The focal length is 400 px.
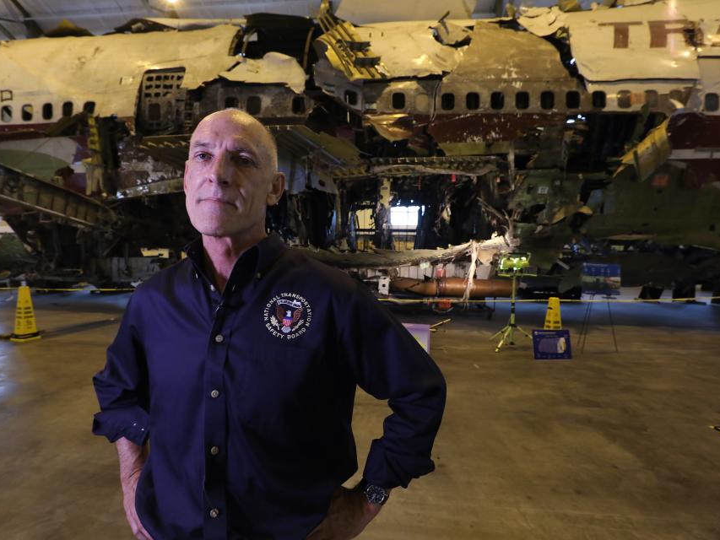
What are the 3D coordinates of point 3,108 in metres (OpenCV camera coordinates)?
(-8.57, -3.89, 9.43)

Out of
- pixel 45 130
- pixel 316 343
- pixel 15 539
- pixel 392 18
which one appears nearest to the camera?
pixel 316 343

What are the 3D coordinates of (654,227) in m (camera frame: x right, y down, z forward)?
(6.08, -0.88, 8.55)

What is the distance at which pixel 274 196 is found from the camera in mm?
1419

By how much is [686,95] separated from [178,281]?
32.4 feet

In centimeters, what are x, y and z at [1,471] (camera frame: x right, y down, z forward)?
(-258, 145, 281)

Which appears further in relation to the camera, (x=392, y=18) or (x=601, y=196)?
(x=392, y=18)

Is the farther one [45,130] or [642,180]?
[45,130]

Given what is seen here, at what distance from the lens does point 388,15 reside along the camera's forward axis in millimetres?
17205

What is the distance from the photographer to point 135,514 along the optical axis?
1333 millimetres

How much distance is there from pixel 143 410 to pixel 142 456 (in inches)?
7.5

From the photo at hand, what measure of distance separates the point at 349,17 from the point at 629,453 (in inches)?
746

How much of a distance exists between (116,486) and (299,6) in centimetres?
2003

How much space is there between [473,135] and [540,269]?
3272mm

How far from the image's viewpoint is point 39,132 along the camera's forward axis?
9458 millimetres

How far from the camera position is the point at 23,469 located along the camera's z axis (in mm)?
2842

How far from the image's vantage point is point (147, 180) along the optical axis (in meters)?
9.05

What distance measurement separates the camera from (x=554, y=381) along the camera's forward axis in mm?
4841

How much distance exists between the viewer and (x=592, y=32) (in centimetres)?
820

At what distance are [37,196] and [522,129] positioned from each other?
10.3 m

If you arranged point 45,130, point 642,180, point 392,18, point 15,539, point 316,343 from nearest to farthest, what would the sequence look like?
point 316,343, point 15,539, point 642,180, point 45,130, point 392,18

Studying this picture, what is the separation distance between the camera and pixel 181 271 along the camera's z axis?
1.40 meters

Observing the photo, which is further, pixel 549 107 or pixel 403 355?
pixel 549 107
